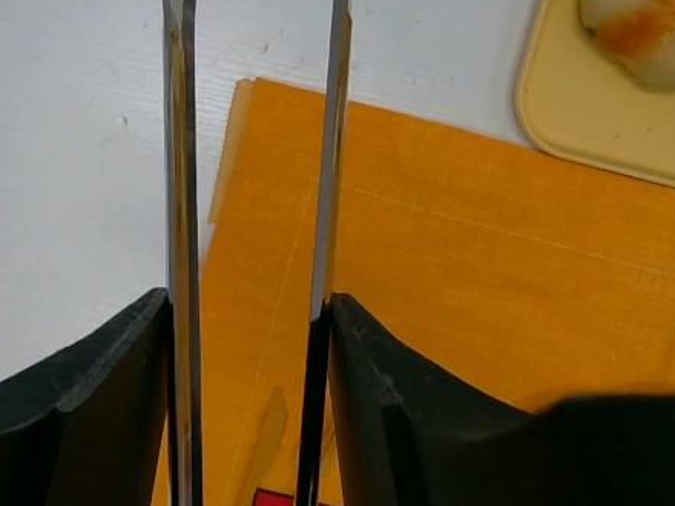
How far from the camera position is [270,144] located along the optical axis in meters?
0.332

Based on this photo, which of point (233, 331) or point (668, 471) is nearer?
point (668, 471)

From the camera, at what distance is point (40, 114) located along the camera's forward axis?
321 mm

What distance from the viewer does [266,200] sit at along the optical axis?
1.107 ft

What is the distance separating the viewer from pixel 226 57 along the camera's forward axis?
325 millimetres

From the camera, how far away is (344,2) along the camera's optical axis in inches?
12.84

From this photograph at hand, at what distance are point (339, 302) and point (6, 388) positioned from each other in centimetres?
7.1

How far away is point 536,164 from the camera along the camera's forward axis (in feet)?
1.135

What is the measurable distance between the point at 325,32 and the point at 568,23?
132mm

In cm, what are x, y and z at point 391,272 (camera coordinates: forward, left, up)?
(34.9, -3.0, -1.1)

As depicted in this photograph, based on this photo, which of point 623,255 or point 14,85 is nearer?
point 14,85

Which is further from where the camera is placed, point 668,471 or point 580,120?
point 580,120

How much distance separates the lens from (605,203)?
35.2cm

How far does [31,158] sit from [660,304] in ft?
1.213

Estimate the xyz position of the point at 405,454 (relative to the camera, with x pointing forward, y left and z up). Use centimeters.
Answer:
(6.5, -0.7, -2.1)

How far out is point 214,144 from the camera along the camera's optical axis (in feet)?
1.089

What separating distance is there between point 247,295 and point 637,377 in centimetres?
23.1

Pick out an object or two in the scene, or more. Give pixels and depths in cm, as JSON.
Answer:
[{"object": "yellow tray", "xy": [557, 117], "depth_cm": 34.4}]
